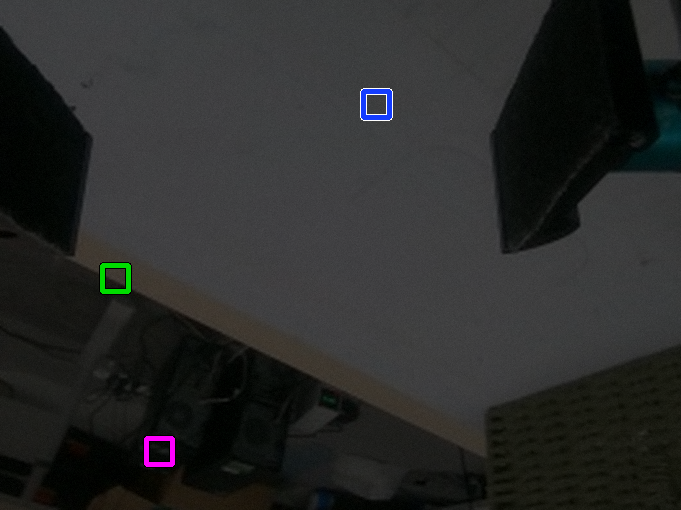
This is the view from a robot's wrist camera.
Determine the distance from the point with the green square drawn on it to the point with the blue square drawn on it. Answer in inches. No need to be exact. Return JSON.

{"answer_in": 11}

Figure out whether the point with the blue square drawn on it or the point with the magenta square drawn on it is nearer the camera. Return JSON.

{"answer": "point with the blue square drawn on it"}

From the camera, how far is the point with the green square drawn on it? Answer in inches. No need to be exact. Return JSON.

{"answer_in": 18}

